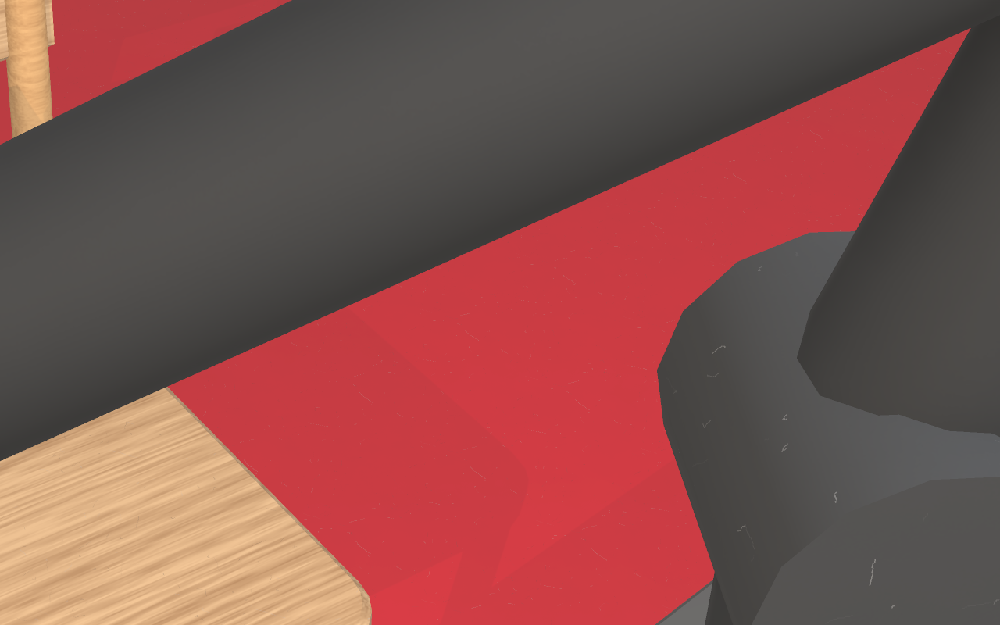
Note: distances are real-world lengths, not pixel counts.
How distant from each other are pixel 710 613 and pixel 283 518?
0.92m

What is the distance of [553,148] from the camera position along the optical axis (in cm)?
35.0

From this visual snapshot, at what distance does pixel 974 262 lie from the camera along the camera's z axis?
1.204 feet

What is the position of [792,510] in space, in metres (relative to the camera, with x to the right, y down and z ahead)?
(0.054, 0.037, 0.382)

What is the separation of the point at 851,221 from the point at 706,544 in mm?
2139

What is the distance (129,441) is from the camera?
1398mm

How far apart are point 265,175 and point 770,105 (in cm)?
8.7

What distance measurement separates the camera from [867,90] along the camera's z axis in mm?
2783

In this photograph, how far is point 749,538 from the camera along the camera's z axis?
391mm

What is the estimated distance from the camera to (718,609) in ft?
1.43

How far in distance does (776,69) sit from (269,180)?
0.289 ft

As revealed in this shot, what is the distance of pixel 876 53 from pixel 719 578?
0.12m

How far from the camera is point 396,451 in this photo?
2.11 meters

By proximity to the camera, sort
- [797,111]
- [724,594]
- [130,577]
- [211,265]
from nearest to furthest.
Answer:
[211,265] → [724,594] → [130,577] → [797,111]

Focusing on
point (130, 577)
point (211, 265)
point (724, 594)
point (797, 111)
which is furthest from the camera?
point (797, 111)

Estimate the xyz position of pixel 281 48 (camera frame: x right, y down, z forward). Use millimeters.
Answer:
(-38, -46, 358)

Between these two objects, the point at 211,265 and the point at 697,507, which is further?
the point at 697,507

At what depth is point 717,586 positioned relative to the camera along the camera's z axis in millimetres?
441

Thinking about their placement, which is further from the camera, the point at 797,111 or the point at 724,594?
the point at 797,111

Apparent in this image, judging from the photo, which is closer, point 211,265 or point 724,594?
point 211,265

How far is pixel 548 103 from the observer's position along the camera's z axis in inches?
13.58

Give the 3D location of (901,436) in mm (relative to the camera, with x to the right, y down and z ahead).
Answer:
(74, 23, 380)
